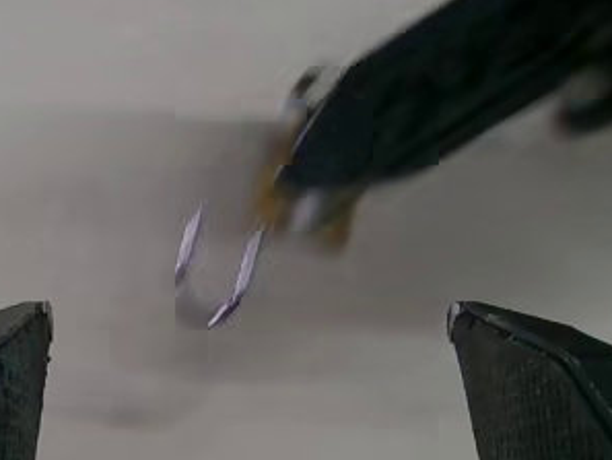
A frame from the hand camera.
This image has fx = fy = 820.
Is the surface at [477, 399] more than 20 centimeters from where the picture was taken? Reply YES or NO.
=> NO
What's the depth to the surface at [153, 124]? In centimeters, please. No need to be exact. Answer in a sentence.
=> The range from the camera to the surface at [153, 124] is 24 centimeters.
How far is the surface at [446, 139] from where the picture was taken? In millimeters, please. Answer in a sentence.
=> In this image, the depth of the surface at [446, 139] is roughly 159 millimeters.
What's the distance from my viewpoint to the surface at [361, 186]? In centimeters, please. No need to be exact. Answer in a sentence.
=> Looking through the camera, the surface at [361, 186] is about 16 centimeters away.
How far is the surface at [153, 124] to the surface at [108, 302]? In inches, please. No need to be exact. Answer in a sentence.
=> Measured point to point, the surface at [153, 124] and the surface at [108, 302] are 3 inches apart.
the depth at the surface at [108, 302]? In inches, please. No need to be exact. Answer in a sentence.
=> The distance from the camera to the surface at [108, 302] is 7 inches.
